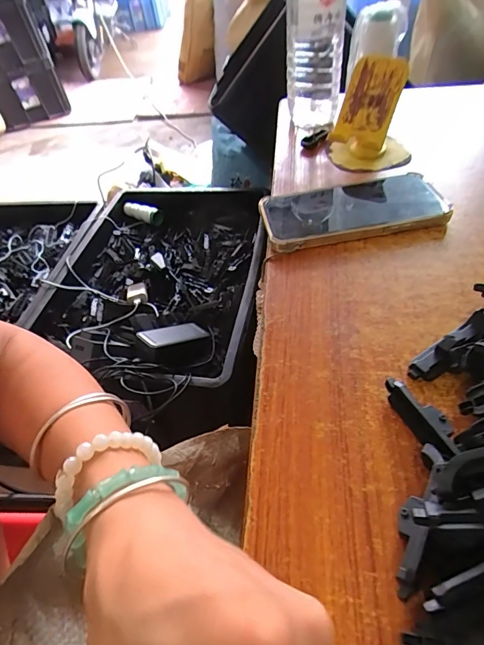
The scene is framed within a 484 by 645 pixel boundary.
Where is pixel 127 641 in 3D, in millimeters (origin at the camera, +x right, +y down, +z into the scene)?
(-31, 87, 110)

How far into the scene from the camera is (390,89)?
1.381ft

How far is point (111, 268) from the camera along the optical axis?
3.024 feet

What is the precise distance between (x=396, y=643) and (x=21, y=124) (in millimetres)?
2894

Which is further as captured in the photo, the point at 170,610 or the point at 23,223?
the point at 23,223

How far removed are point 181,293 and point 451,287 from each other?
605 millimetres

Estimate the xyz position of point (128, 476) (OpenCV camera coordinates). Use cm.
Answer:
(-4.7, 6.4, 16.6)

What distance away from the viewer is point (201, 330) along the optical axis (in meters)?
0.736

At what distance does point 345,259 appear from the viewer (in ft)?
1.174

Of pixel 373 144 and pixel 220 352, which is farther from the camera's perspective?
pixel 220 352

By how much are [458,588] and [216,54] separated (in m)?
2.405

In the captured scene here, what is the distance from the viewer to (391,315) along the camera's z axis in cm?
30.7

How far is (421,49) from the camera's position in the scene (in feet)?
4.297

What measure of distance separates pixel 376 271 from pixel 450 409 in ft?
0.443

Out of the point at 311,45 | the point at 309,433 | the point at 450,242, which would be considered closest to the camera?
the point at 309,433

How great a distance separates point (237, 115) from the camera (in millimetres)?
861

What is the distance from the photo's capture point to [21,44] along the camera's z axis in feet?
6.945

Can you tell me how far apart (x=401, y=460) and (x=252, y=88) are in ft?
2.328

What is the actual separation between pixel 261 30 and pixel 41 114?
2.255 meters

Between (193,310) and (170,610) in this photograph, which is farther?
(193,310)

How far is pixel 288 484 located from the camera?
0.227 m

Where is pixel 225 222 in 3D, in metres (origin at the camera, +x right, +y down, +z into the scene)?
(-0.043, -0.258, 1.040)

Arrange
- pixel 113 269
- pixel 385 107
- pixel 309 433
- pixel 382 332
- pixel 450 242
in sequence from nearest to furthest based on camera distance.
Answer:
pixel 309 433
pixel 382 332
pixel 450 242
pixel 385 107
pixel 113 269
